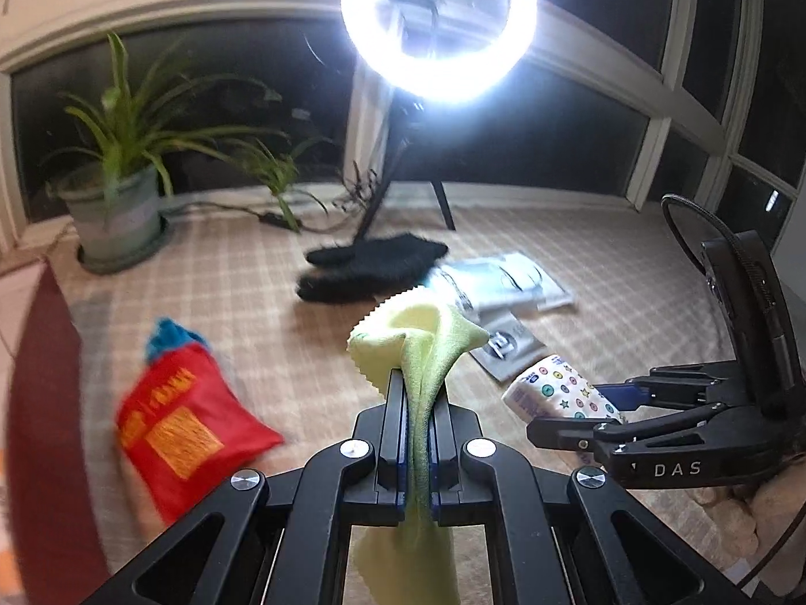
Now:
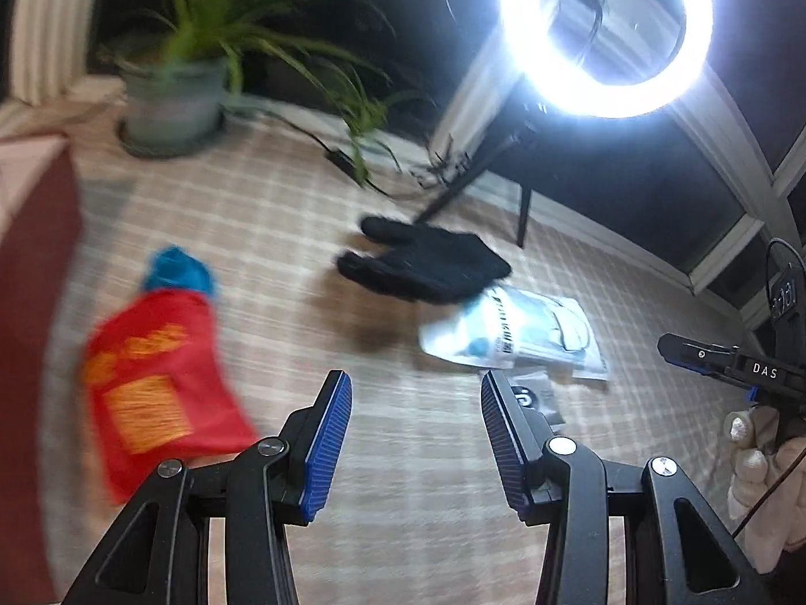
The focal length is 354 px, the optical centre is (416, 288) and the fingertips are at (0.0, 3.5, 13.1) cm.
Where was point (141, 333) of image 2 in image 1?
[157, 385]
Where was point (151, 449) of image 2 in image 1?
[195, 469]
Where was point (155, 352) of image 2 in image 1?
[172, 395]
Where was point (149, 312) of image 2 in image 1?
[159, 371]
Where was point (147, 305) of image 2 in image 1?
[156, 367]
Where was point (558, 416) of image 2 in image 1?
[538, 343]
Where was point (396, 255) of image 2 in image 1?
[344, 270]
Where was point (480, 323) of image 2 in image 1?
[436, 296]
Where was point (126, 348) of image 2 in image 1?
[148, 400]
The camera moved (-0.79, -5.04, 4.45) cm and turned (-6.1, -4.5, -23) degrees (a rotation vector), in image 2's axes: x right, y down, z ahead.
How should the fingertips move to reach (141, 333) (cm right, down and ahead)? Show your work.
In image 1: (157, 385)
Lens distortion: too large to triangulate
Depth by eye ≈ 15.8 cm
Right of the camera ≈ -15.9 cm
Down from the camera ≈ 2.6 cm
Offset = (right, down, depth) − fingertips = (-15.9, 2.6, 15.8) − (0.0, 3.5, 13.1) = (-15.9, -0.9, 2.7) cm
Between the fingers? no
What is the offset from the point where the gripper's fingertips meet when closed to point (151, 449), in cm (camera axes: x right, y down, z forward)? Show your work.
In image 1: (195, 469)
Lens distortion: too large to triangulate
Depth by eye ≈ 12.8 cm
Right of the camera ≈ -13.5 cm
Down from the camera ≈ 8.2 cm
Offset = (right, down, depth) − fingertips = (-13.5, 8.2, 12.8) − (0.0, 3.5, 13.1) = (-13.5, 4.7, -0.3) cm
Between the fingers? no
